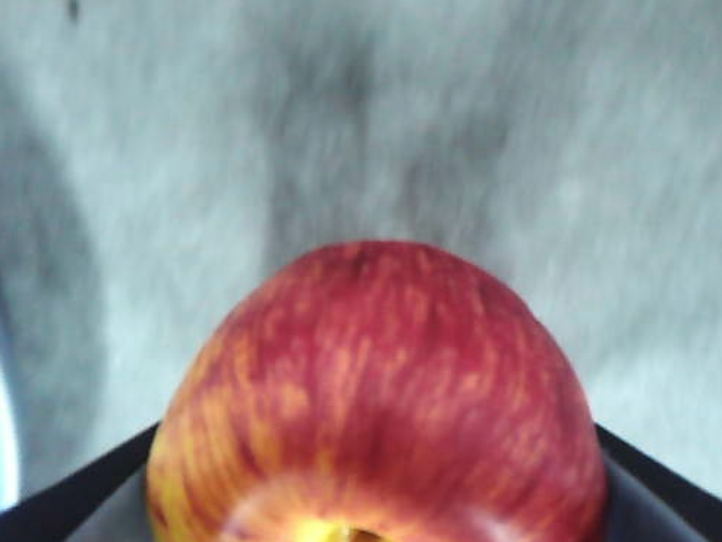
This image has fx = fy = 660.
- What's the depth to the point at [418, 419]?
- 7.8 centimeters
- In this picture, how far from the camera is the point at [456, 191]?
- 13.7 centimeters
- distance camera the apple at [378, 418]
- 7.8 centimeters
- How far away from the viewer does the point at [324, 252] sit?
- 10.2 centimeters
- Depth of the point at [431, 381] from the viewer?
- 8.0 centimeters
